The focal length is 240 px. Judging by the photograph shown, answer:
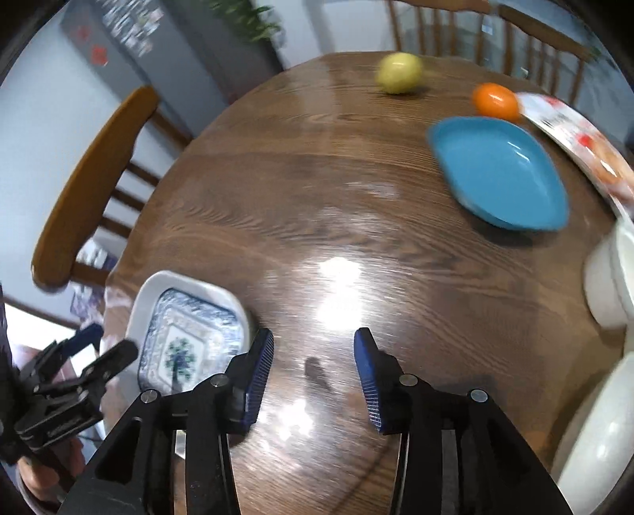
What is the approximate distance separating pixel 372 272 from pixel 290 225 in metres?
0.083

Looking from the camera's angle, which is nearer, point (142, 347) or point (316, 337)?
point (316, 337)

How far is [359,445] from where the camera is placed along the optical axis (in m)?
0.132

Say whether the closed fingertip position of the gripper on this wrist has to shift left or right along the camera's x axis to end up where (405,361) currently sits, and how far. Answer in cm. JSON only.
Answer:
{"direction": "right", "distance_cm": 5.8}

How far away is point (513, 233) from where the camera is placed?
14.6 cm

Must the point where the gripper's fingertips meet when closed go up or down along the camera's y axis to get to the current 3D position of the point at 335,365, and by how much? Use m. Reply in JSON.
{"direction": "down", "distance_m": 0.028}

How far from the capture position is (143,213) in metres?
0.309

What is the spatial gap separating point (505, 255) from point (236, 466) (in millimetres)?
269

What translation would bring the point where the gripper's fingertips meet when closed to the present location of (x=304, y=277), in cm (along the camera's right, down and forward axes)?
(-0.9, -3.2, 5.7)

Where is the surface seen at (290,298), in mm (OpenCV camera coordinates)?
(-19, 20, 184)

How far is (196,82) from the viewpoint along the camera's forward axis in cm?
71.3

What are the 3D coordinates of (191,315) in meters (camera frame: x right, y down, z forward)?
(-0.110, 0.039, 0.196)

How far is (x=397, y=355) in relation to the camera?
147 millimetres

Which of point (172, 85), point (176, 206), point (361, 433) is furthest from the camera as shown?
point (172, 85)

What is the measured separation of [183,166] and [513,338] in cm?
44.3

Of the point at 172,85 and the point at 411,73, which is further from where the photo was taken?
the point at 172,85

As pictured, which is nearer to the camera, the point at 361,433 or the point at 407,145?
the point at 361,433

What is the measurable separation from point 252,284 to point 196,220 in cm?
11.9

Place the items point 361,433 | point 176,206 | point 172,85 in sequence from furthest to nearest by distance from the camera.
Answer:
point 172,85 → point 176,206 → point 361,433

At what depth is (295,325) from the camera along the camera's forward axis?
0.175 meters

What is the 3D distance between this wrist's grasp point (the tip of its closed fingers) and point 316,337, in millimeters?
40

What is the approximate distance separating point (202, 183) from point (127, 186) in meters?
0.326

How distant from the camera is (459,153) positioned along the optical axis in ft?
0.585

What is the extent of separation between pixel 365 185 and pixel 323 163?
0.052 meters

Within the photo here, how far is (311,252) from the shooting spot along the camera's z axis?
19.2 cm

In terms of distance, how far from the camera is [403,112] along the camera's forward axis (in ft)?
0.728

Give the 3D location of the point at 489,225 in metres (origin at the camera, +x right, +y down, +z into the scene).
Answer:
(0.138, -0.037, 0.155)
